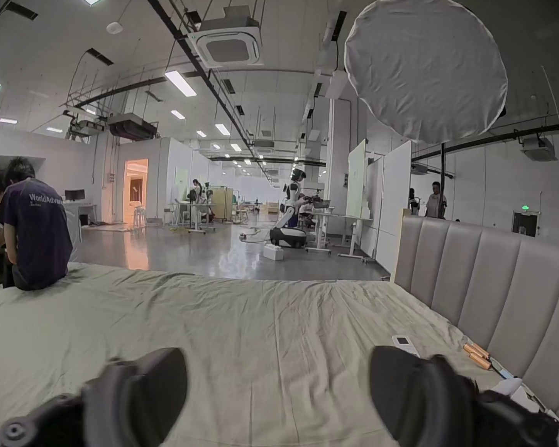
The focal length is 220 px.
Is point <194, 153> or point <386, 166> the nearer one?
Point <386, 166>.
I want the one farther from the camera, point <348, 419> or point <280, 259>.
Point <280, 259>.
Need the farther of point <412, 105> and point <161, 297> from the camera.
Point <412, 105>.
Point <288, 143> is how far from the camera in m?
7.73 m.
